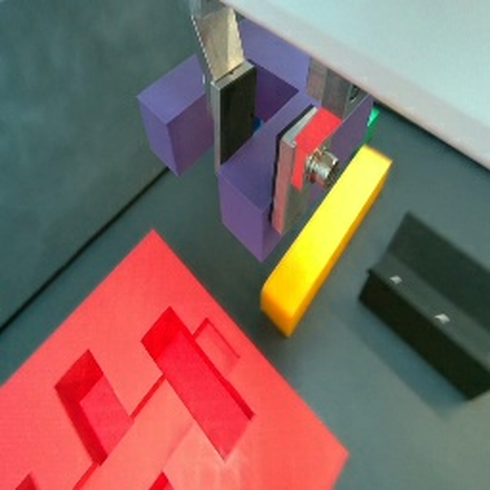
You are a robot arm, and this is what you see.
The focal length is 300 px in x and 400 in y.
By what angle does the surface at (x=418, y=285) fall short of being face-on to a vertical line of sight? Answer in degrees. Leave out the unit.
1
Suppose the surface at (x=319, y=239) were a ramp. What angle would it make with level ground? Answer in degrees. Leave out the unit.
0
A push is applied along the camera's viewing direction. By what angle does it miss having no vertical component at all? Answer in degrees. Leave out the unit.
56
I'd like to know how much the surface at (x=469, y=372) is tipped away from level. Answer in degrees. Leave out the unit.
89
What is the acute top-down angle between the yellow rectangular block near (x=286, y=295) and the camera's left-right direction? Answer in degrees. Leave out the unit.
49
